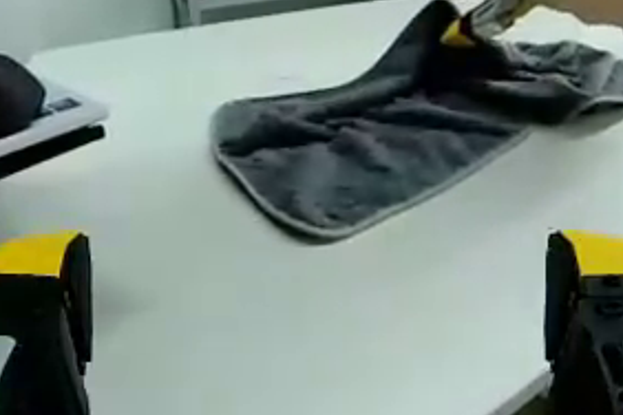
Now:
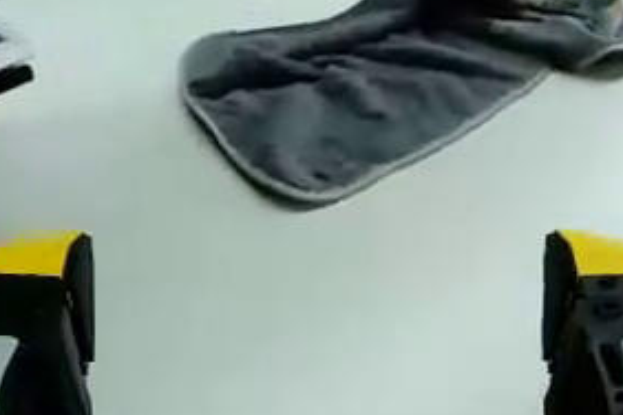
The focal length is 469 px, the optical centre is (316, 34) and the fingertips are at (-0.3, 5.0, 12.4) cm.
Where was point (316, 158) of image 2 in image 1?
[331, 202]
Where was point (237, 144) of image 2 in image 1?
[263, 192]
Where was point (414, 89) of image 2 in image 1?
[415, 146]
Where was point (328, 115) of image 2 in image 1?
[340, 169]
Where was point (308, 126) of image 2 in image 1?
[323, 177]
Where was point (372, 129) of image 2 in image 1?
[378, 179]
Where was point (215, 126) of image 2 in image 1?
[244, 178]
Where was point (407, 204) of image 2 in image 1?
[411, 240]
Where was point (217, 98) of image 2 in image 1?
[245, 156]
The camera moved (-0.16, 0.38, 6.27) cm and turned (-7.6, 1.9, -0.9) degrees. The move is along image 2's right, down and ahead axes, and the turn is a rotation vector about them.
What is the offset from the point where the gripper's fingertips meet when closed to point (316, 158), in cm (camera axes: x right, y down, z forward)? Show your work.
Match in image 1: (331, 202)
Lens distortion: too large to triangulate
Estimated depth ≈ 29.1 cm
Right of the camera = (x − centre x) × depth ÷ focal length = (316 − 316) × 29.1 ÷ 469 = 0.0 cm
Down from the camera = (y − centre y) × depth ÷ focal length = (158 − 34) × 29.1 ÷ 469 = 7.7 cm
From the fingertips = (right, down, depth) − fingertips = (0.0, 7.7, 29.1) − (-0.3, 5.0, 12.4) = (0.3, 2.7, 16.7) cm
Would the fingertips close on that exact spot? no
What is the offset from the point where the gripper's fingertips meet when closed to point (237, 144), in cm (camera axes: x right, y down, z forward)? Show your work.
Match in image 1: (263, 192)
Lens distortion: too large to triangulate
Estimated depth ≈ 30.5 cm
Right of the camera ≈ -5.3 cm
Down from the camera ≈ 7.4 cm
From the fingertips = (right, down, depth) − fingertips = (-5.3, 7.4, 30.5) − (-0.3, 5.0, 12.4) = (-5.0, 2.4, 18.1) cm
Would the fingertips close on that exact spot? no
